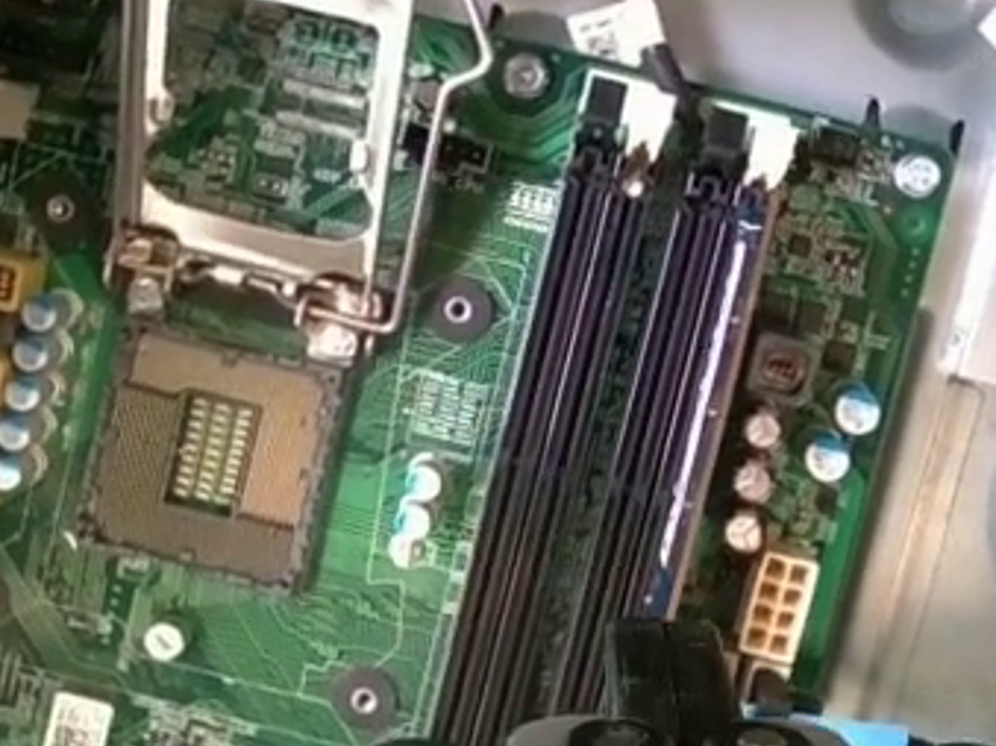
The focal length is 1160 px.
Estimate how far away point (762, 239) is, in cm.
17.4
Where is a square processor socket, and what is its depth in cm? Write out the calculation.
Pixel: (218, 439)
Edge pixels: (105, 429), (325, 484)
Span in the image = √((325 − 105)² + (484 − 429)²) = 227 px
True span ≈ 4.1 cm
Distance = focal length × true span / span in the image = 1160 × 4.1 / 227 = 21.0 cm
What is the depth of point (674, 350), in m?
0.205
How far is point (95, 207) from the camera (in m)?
0.210
